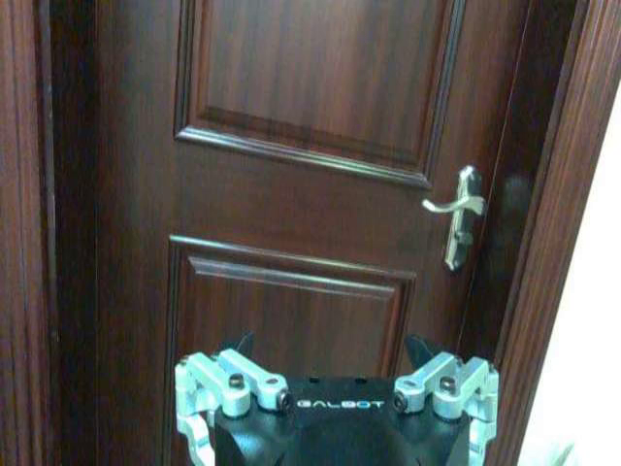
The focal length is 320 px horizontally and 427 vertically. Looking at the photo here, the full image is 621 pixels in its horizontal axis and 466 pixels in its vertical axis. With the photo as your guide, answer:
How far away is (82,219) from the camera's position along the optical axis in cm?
45.0

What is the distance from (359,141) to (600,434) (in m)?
0.572

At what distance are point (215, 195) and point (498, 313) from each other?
1.571ft

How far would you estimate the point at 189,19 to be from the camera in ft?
1.500

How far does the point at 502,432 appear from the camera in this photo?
0.510 meters

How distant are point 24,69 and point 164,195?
7.49 inches

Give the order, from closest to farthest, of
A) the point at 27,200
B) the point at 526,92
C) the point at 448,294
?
the point at 27,200 < the point at 526,92 < the point at 448,294

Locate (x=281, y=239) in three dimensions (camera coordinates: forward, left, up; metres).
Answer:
(0.531, 0.053, -0.002)

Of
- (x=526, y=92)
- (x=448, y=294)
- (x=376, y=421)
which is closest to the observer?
(x=376, y=421)

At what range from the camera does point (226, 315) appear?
0.543 metres

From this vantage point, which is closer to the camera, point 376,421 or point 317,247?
point 376,421

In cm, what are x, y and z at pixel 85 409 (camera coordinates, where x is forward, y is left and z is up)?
(50.8, 36.6, -20.7)

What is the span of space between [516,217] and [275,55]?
16.54 inches

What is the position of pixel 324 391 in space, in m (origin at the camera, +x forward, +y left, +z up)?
(0.132, -0.005, -0.048)

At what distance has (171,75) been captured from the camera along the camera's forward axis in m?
0.468

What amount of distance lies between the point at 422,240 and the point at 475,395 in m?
0.443

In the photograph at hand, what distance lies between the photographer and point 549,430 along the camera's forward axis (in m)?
0.540

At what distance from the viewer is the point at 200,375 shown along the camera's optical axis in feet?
0.464

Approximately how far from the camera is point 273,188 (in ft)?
1.689

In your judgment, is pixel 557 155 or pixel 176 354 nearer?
pixel 557 155

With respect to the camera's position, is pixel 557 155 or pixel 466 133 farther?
pixel 466 133

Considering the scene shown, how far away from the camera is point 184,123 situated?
482 millimetres

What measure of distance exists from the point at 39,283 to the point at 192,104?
10.48 inches
